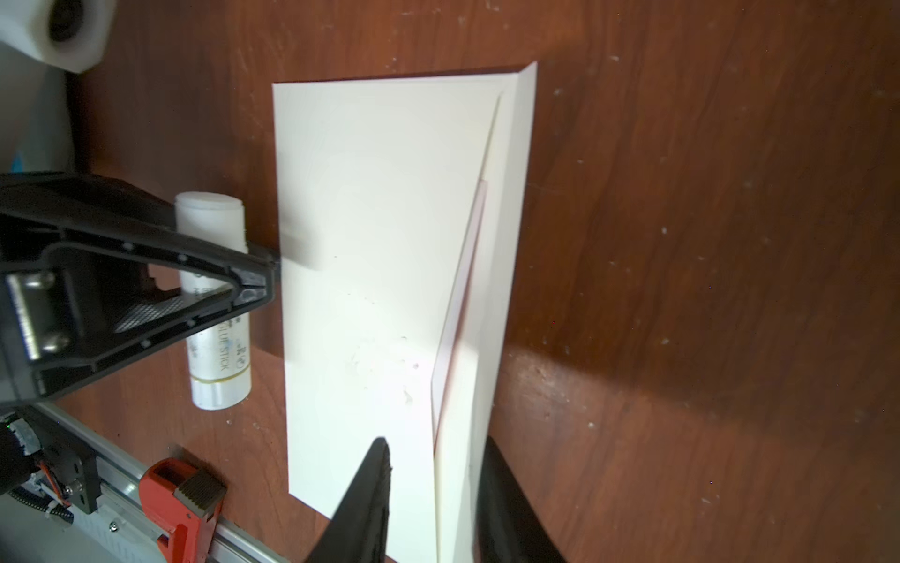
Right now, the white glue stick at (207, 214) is 0.116 metres from the gripper tips.
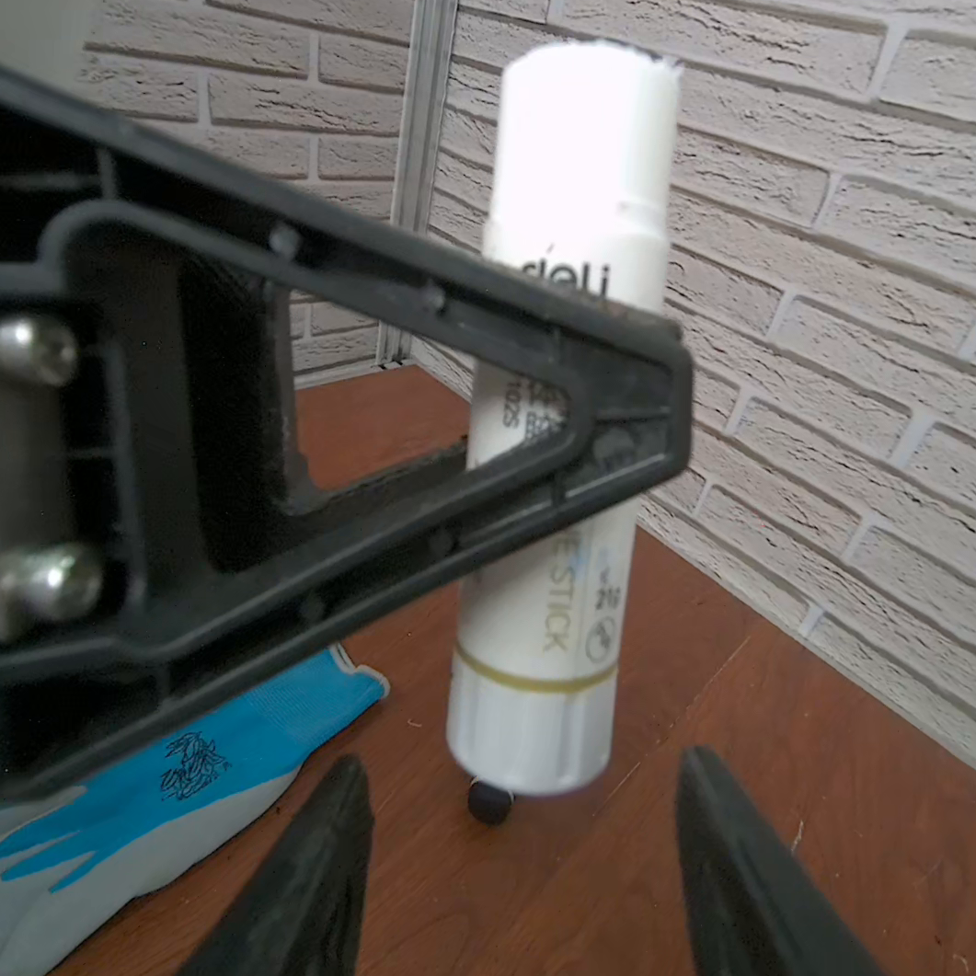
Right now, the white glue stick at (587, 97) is 0.090 metres from the gripper tips.
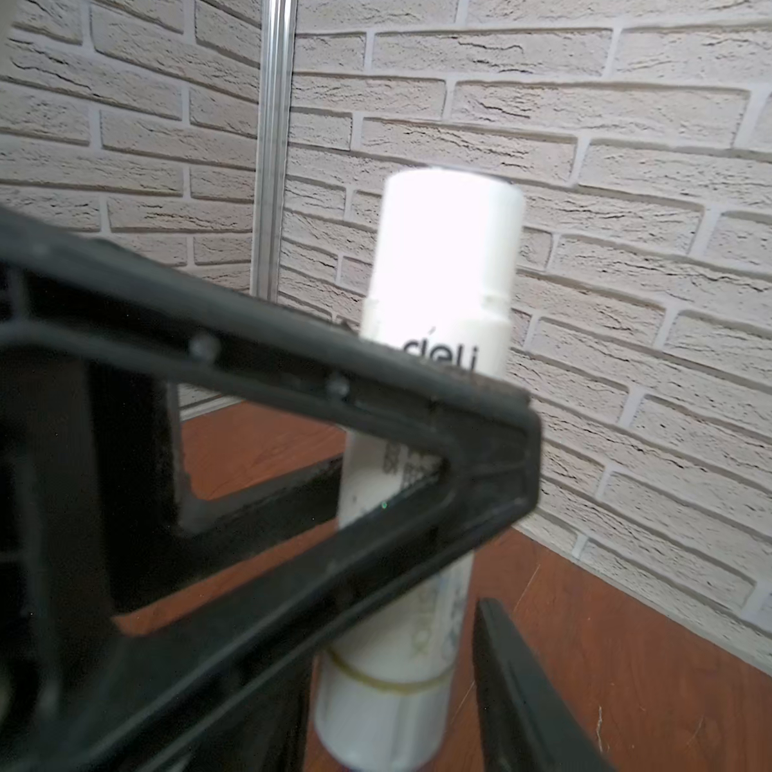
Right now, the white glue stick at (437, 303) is 0.068 metres from the gripper tips.
